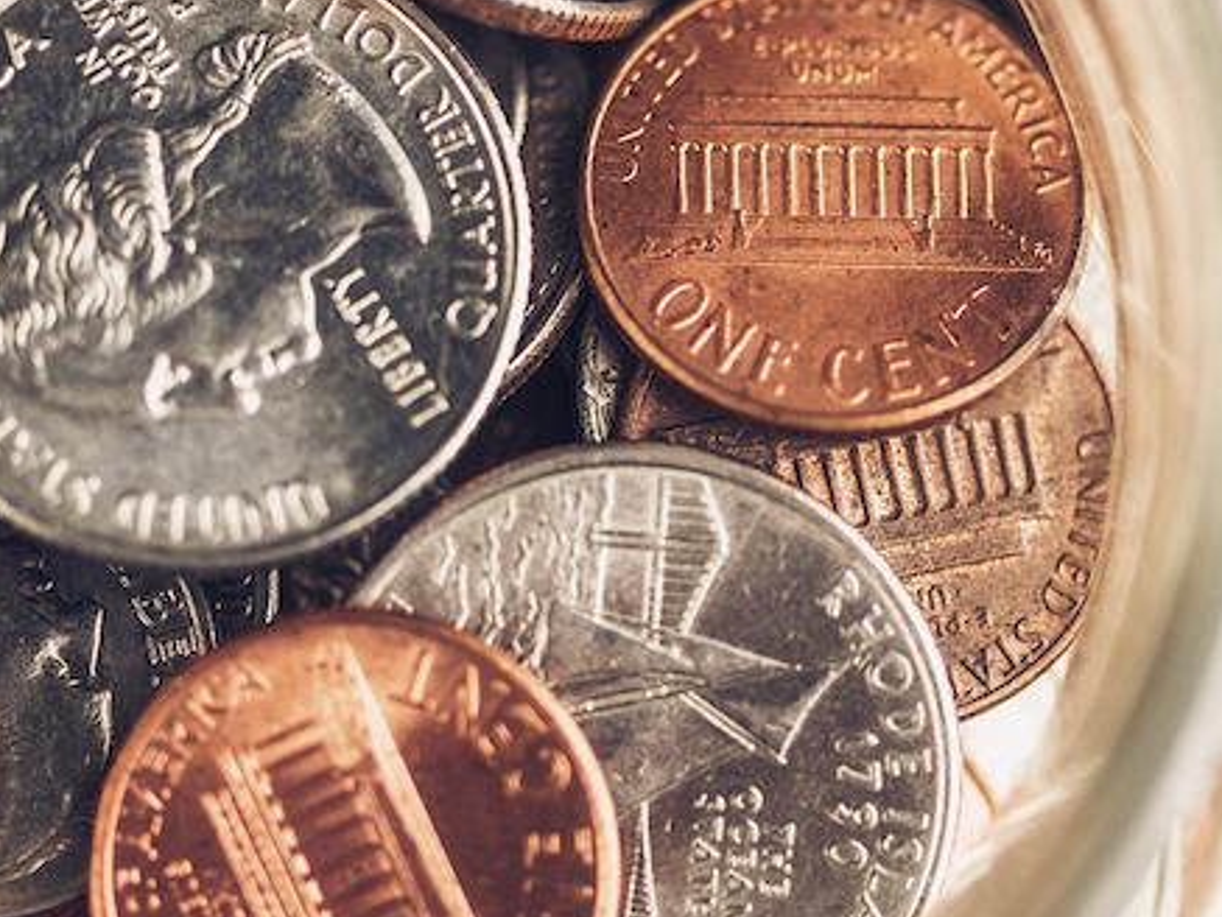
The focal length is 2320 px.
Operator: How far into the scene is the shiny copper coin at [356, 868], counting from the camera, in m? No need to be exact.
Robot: I'd estimate 0.08 m.
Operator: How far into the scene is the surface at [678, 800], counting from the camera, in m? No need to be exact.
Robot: I'd estimate 0.09 m.
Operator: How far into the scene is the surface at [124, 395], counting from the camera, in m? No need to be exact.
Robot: I'd estimate 0.08 m.
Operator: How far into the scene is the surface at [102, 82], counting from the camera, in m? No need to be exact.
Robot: I'd estimate 0.09 m.
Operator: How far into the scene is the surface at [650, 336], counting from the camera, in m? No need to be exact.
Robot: I'd estimate 0.09 m.
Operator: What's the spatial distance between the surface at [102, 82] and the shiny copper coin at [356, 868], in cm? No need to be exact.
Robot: Roughly 3 cm in a straight line.
